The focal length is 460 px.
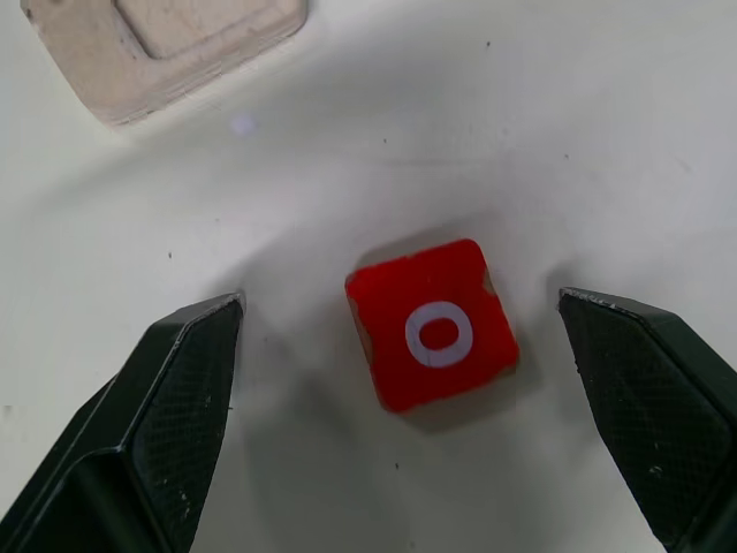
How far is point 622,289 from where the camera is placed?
4.59 inches

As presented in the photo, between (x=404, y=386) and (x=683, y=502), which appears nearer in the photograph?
(x=683, y=502)

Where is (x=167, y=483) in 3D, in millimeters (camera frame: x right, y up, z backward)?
(-28, -29, -63)

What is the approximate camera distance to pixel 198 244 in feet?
0.37

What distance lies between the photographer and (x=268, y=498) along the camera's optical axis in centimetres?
10.0

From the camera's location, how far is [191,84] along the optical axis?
0.373 feet

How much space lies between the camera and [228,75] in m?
0.12

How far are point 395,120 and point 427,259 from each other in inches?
1.77

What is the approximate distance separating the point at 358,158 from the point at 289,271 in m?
0.04

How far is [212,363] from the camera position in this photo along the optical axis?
0.08 m

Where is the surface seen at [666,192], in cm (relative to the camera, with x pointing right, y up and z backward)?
(8.4, 2.3, -12.5)

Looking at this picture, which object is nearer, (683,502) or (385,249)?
(683,502)

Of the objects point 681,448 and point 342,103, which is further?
point 342,103

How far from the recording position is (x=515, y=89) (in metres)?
0.13

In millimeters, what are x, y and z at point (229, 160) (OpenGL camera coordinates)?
(-34, 30, -117)

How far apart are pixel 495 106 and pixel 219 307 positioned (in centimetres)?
9.2

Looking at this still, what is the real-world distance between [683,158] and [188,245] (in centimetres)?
13.8

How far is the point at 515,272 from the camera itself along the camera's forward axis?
115mm

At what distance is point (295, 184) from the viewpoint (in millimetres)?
117

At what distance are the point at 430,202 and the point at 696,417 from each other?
75mm
